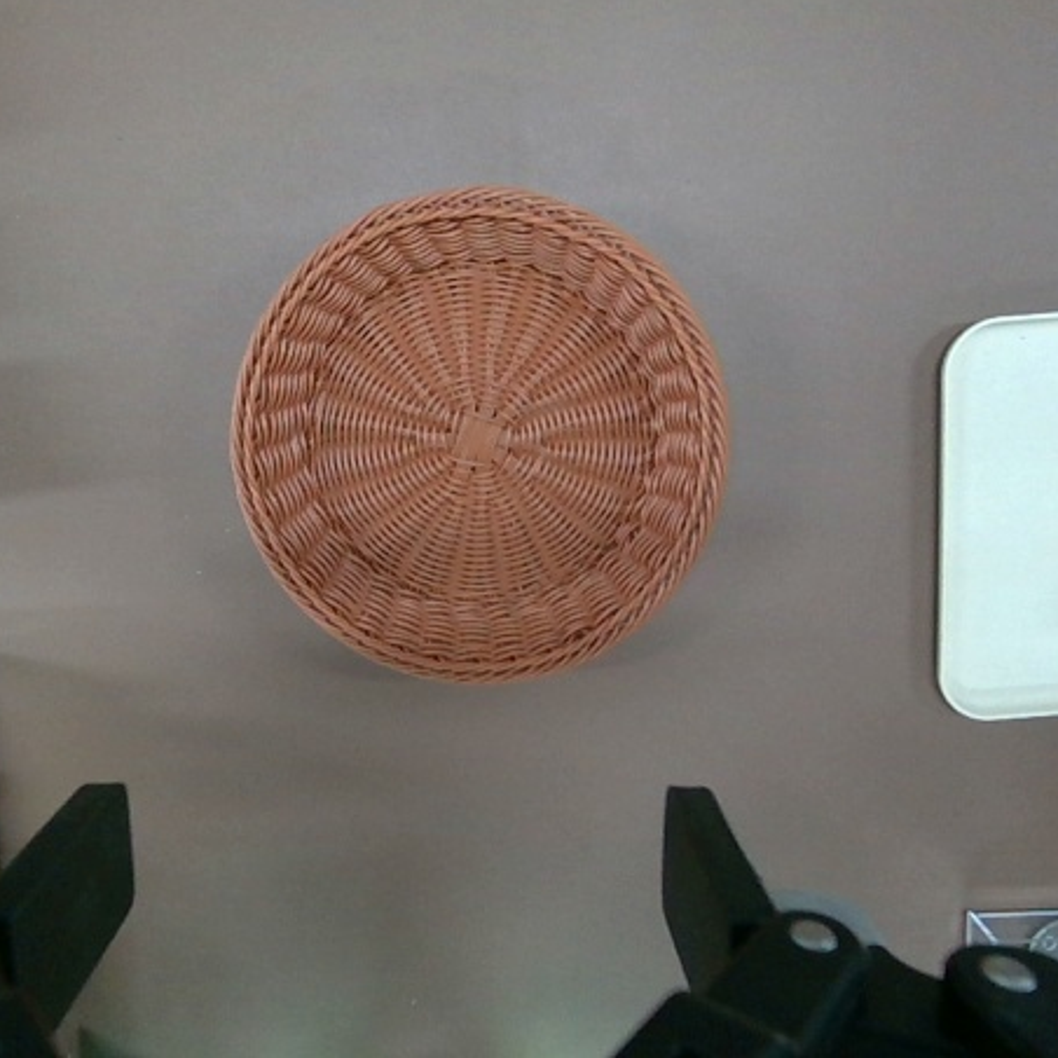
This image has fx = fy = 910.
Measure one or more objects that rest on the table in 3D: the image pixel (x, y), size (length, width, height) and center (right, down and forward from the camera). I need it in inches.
round wicker basket: [481, 434]; [11.2, 11.1, 2.3]; [-1.2, -2.1, 22.0] in

